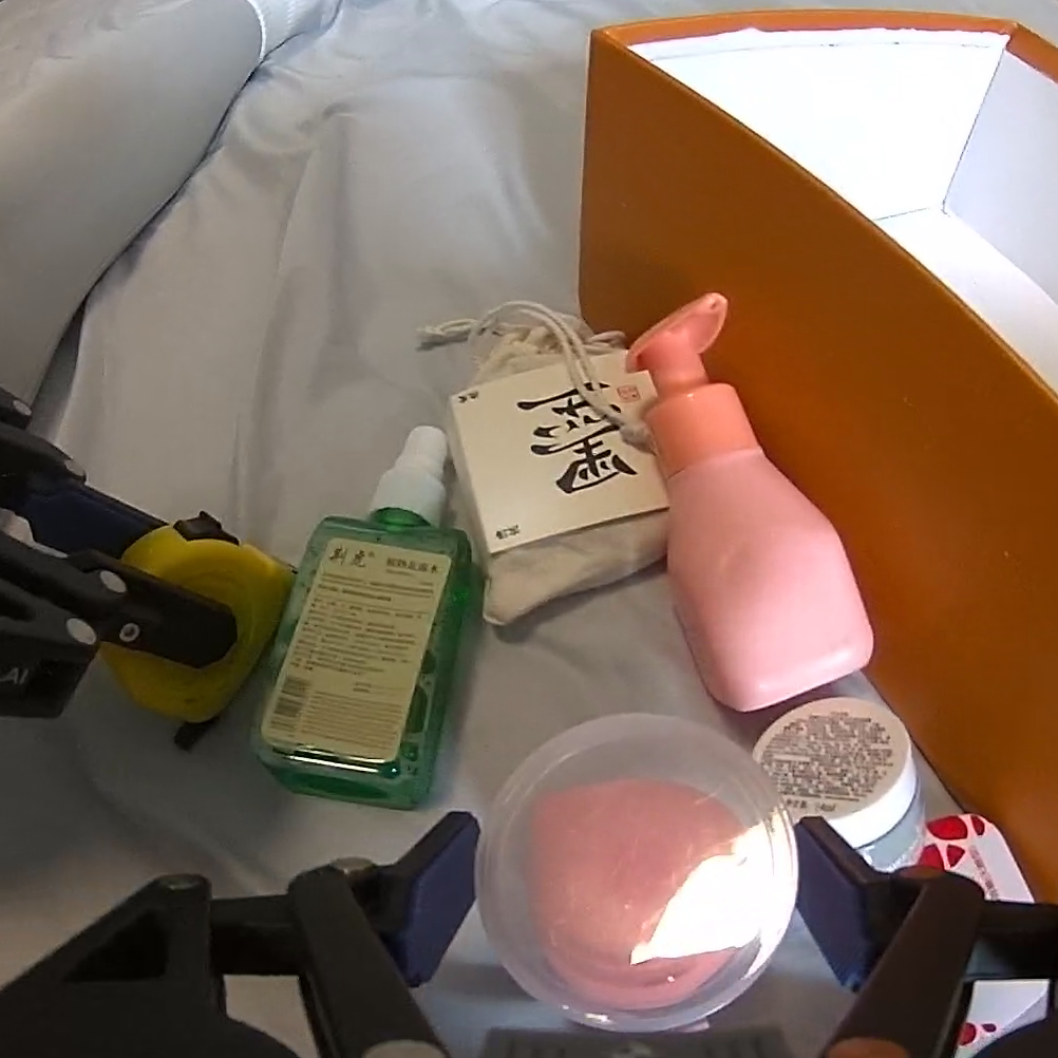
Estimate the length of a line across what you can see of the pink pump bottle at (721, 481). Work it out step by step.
True size ≈ 10.2 cm
Endpoints: (659, 322), (803, 691)
Size in the image = √((803 − 659)² + (691 − 322)²) = 396 px
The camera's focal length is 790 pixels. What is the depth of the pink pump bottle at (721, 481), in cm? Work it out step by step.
Distance from the camera = focal length × true size / size in the image = 790 × 10.2 / 396 = 20.3 cm
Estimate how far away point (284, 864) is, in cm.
19.1
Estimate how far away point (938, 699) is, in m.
0.196
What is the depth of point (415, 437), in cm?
23.5
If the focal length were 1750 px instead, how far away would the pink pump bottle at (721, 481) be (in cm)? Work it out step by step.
Distance from the camera = focal length × true size / size in the image = 1750 × 10.2 / 396 = 45.1 cm
